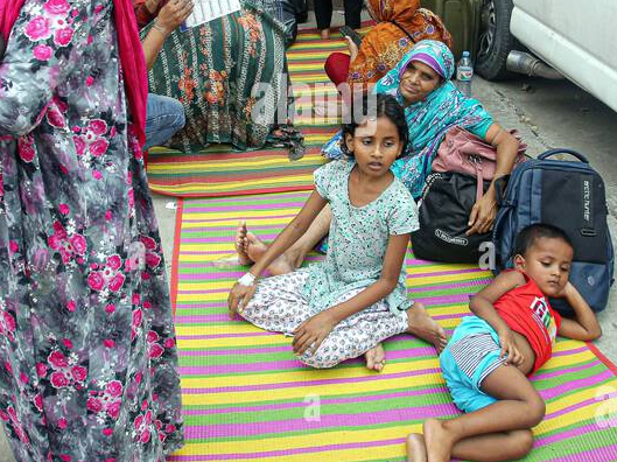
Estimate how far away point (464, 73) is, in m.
4.420
